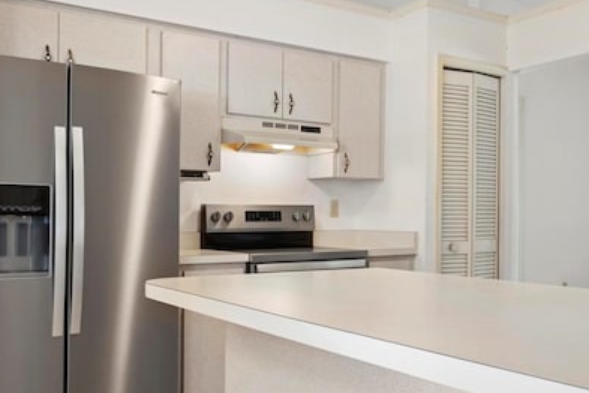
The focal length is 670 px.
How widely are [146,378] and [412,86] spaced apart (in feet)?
7.82

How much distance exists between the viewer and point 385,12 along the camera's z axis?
171 inches

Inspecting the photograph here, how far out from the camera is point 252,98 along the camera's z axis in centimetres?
386

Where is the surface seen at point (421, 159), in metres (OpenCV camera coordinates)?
(0.79, -0.23, 4.09)

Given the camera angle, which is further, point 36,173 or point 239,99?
point 239,99

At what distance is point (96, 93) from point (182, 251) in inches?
42.7

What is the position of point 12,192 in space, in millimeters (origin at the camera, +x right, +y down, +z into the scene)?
(-1140, -13, 2766)

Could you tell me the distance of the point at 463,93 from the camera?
4252 millimetres

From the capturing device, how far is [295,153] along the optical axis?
431 cm

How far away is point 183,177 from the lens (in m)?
3.78

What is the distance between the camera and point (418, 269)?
13.3 ft

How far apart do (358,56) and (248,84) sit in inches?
32.4

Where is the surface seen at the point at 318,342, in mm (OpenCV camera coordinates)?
(37, 227, 1026)

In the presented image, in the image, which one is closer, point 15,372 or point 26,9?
point 15,372

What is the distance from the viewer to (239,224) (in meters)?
3.92

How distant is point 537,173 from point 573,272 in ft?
3.42

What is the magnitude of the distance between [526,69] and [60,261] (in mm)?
3187

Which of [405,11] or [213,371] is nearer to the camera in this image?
[213,371]

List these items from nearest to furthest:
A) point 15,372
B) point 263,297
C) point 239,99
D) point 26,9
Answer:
point 263,297
point 15,372
point 26,9
point 239,99

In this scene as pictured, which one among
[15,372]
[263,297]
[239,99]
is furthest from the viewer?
[239,99]

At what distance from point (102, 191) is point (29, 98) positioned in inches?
18.6

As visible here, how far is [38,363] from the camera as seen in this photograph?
2.76 m

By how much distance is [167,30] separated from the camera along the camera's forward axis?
359 centimetres
